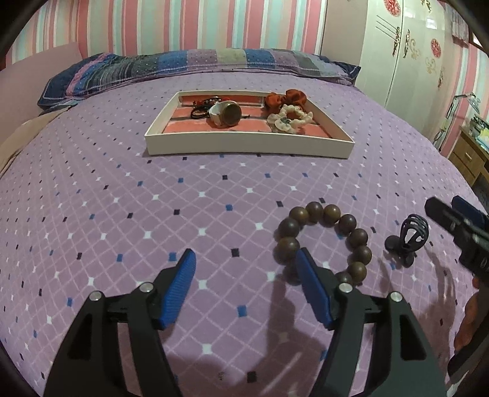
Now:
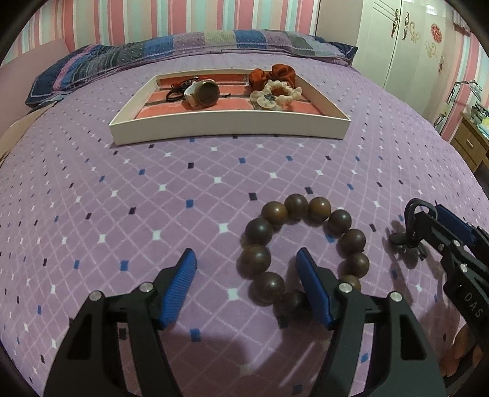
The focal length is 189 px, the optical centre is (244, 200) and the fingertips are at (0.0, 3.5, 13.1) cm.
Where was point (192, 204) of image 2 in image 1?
[231, 208]
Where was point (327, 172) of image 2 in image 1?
[335, 186]
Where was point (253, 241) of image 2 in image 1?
[286, 234]
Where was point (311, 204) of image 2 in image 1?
[326, 209]
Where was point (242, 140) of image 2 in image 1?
[265, 159]
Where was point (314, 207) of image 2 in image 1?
[328, 212]
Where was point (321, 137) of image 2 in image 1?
[329, 157]
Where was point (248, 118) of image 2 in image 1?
[270, 140]
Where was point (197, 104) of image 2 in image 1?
[222, 123]
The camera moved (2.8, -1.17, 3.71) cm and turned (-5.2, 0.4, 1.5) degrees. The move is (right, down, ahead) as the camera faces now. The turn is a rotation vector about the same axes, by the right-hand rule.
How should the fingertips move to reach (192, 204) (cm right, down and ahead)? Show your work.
In image 1: (231, 208)
Lens distortion: small
With the camera's turn undone = (231, 208) rotated by (5.2, -0.4, -1.5) degrees = (230, 191)
Disparity in x = 230 - 192 = 38 px
Pixels from centre = 230 - 244 = -14 px
Depth = (focal length · move right - pixels from centre · move ahead) / disparity = (189 · 2.8 - (-14) · 3.71) / 38 = (529.2 - (-51.94)) / 38 = 581.14 / 38 = 15.3 cm
Right of the camera ≈ -4.4 cm
Down from the camera ≈ 0.3 cm
From the fingertips = (right, down, depth) - fingertips = (-4.4, 0.3, 15.3) - (0.0, 3.5, 13.1) = (-4.4, -3.2, 2.2) cm
Is that point where the fingertips would close? no
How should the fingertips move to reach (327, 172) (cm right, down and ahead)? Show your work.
In image 1: (335, 186)
Lens distortion: small
With the camera's turn undone = (335, 186) rotated by (5.2, -0.4, -1.5) degrees = (334, 166)
Disparity in x = 334 - 327 = 7 px, too small to triangulate
Estimated depth ≈ 19.0 cm
Right of the camera ≈ 9.0 cm
Down from the camera ≈ -3.0 cm
From the fingertips = (right, down, depth) - fingertips = (9.0, -3.0, 19.0) - (0.0, 3.5, 13.1) = (9.0, -6.5, 5.9) cm
Is that point where the fingertips would close? no
